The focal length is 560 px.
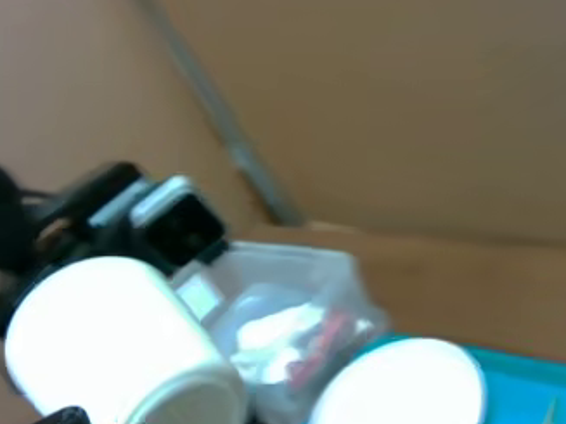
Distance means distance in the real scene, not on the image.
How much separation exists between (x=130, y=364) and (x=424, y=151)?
549 mm

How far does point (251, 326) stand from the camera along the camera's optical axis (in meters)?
0.798

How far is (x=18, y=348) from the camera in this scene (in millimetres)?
241

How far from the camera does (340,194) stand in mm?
886

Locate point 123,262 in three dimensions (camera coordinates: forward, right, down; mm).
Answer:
(261, -69, 23)

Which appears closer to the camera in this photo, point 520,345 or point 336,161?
point 520,345

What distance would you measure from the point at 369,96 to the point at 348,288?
240 mm

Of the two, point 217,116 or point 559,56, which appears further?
point 217,116

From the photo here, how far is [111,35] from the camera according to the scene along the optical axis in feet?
3.276

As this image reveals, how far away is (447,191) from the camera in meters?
0.707

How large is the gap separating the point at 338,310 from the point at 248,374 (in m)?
0.137

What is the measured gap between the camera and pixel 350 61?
0.684m

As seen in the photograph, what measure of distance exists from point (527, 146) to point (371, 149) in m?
0.233

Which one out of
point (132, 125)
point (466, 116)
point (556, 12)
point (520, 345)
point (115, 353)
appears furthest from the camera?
point (132, 125)

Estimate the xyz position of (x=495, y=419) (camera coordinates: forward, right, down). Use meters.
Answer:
(0.487, 0.196, 0.191)

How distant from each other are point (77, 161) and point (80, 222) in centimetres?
61.4

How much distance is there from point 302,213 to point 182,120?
28.3cm

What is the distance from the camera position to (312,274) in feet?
2.482

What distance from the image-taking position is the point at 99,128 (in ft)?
3.267

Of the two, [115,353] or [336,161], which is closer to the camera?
[115,353]

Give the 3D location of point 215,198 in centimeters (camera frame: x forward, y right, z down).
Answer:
(110.4, -12.4, -2.6)

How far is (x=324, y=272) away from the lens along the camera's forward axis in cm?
72.9

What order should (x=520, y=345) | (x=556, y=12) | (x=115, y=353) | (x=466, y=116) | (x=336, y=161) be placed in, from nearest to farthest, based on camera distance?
1. (x=115, y=353)
2. (x=556, y=12)
3. (x=520, y=345)
4. (x=466, y=116)
5. (x=336, y=161)
